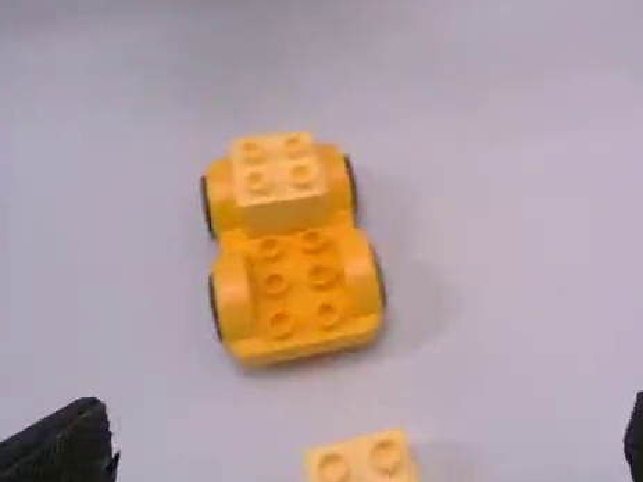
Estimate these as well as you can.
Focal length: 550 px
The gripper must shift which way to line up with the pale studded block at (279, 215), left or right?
left
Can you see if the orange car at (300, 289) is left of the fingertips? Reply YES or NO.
YES.
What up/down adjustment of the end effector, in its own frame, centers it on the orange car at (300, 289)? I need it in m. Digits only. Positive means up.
-0.033
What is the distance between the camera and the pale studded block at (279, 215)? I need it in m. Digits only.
0.203
